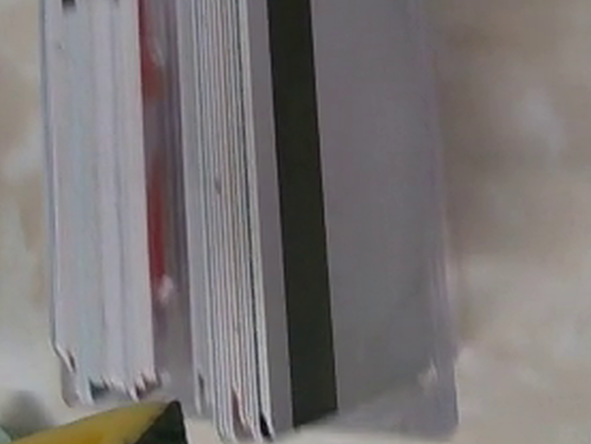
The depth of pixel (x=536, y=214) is 19.5 cm.
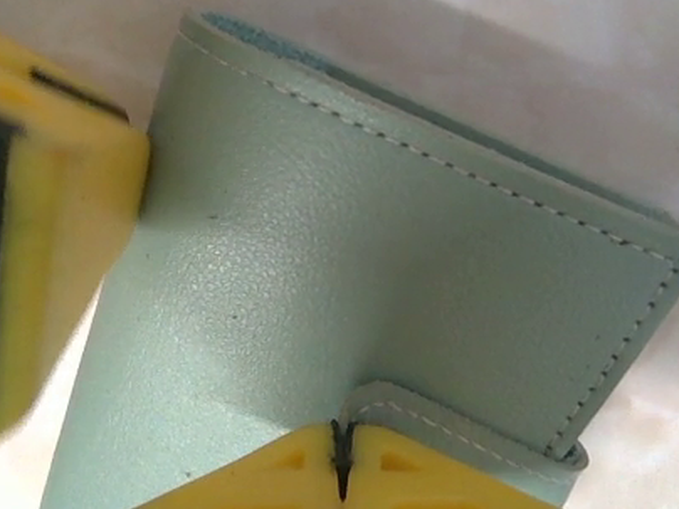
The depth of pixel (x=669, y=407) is 11.0 cm.
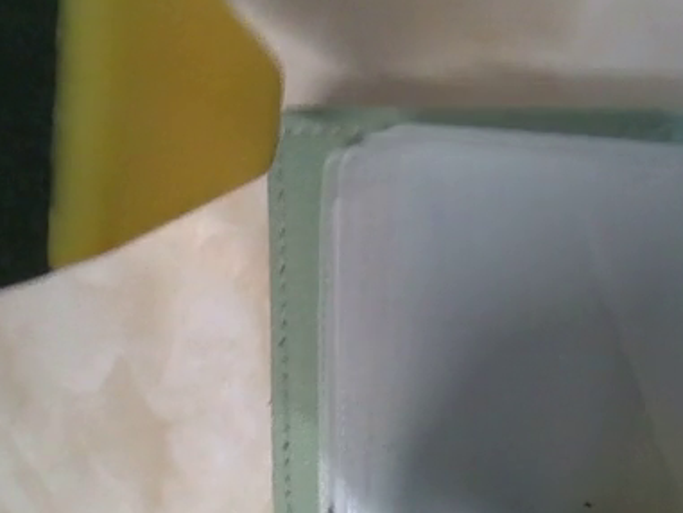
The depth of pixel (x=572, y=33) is 9.1 cm.
